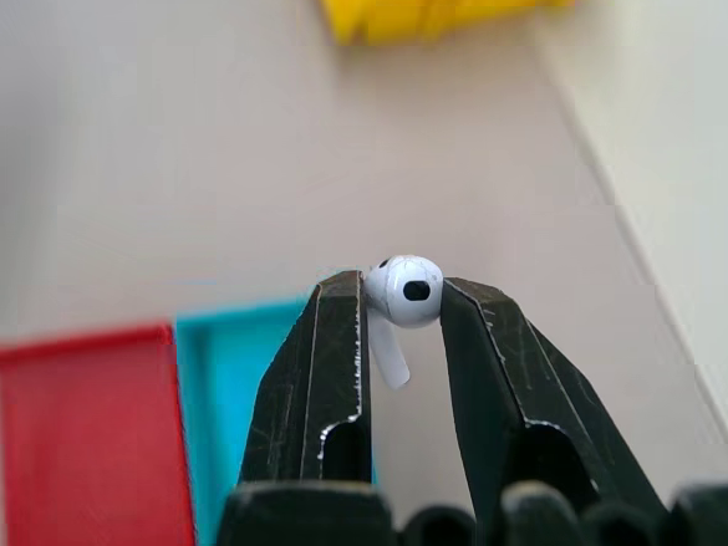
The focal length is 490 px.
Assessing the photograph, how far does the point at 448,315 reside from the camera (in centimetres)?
9.3

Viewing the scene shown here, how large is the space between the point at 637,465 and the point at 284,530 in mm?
43

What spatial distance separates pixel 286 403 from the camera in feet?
0.203

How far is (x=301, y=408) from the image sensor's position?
61mm

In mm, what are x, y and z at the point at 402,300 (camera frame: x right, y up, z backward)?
(8, -5, -97)

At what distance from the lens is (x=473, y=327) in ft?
0.248

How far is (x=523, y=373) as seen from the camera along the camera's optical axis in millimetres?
65

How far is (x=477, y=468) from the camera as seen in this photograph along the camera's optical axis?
0.072 metres

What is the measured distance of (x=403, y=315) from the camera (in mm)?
98

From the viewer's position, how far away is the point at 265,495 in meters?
0.049

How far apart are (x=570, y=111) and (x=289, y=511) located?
0.285 metres

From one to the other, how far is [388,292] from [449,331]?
0.56 inches

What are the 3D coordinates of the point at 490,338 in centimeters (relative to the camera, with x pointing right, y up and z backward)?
(1.8, -1.0, -7.1)

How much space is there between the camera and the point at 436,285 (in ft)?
0.324

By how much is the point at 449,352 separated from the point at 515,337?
2.3cm

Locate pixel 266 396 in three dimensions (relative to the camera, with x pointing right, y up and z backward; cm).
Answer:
(-1.2, -1.6, -6.3)

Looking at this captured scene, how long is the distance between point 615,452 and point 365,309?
0.132 ft
